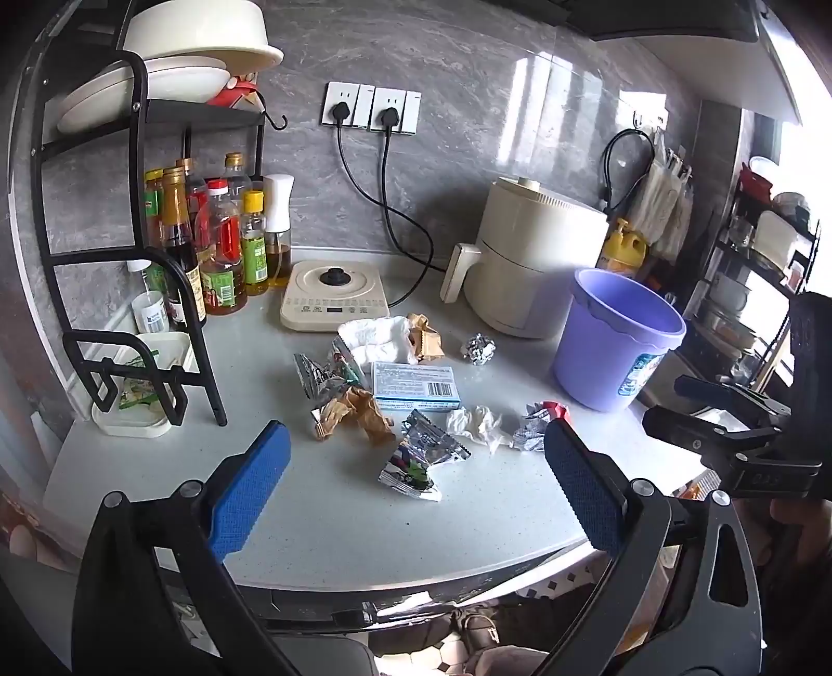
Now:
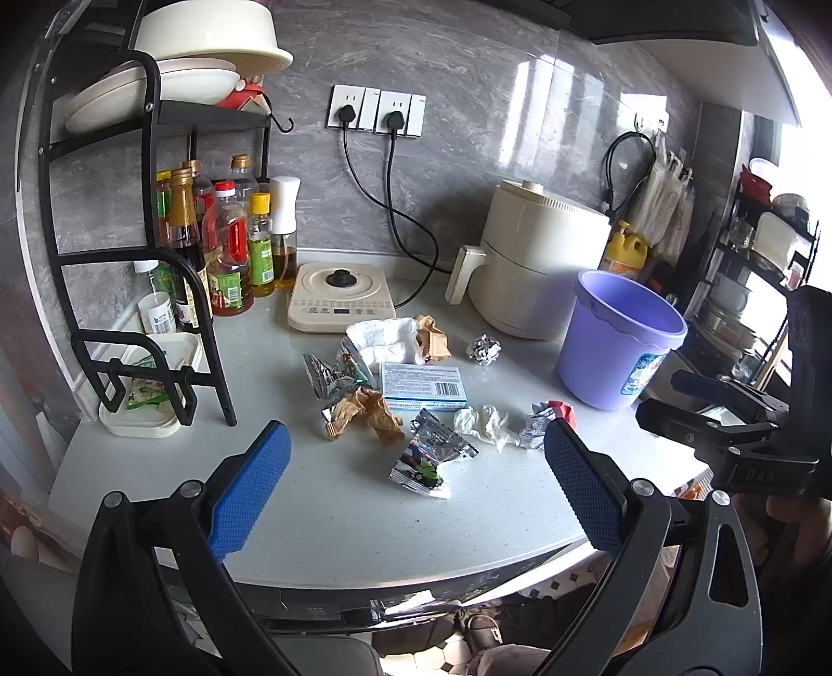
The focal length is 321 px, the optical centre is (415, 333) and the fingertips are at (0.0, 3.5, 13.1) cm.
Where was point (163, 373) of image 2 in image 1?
[151, 373]
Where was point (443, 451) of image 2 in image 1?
[434, 453]
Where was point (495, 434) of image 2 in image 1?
[488, 436]
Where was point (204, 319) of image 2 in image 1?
[192, 319]
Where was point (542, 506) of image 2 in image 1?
[536, 508]
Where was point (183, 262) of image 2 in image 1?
[171, 262]
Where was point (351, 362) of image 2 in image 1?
[342, 361]
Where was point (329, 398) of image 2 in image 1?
[319, 398]
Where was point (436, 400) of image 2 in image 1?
[428, 401]
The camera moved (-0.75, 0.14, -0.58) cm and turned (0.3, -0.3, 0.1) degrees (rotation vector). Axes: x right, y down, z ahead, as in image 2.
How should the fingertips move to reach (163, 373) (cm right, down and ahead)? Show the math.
In image 1: (151, 373)
Lens distortion: too large to triangulate
Depth by eye ≈ 21.3 cm
Right of the camera ≈ -21.9 cm
Down from the camera ≈ 3.5 cm
From the fingertips = (right, down, depth) − fingertips = (-21.9, 3.5, 21.3) − (0.0, 3.5, 13.1) = (-21.9, 0.0, 8.2) cm
Between the fingers? no
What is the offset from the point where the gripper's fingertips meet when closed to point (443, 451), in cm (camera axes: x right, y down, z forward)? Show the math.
In image 1: (434, 453)
Lens distortion: small
With the camera's turn undone = (434, 453) rotated by (-0.3, 0.3, -0.1) degrees = (436, 455)
Parallax in x = 436 − 443 = -7 px, too small to triangulate
Depth by eye ≈ 30.2 cm
Right of the camera ≈ 2.8 cm
Down from the camera ≈ 11.7 cm
From the fingertips = (right, down, depth) − fingertips = (2.8, 11.7, 30.2) − (0.0, 3.5, 13.1) = (2.8, 8.2, 17.1) cm
Between the fingers? no
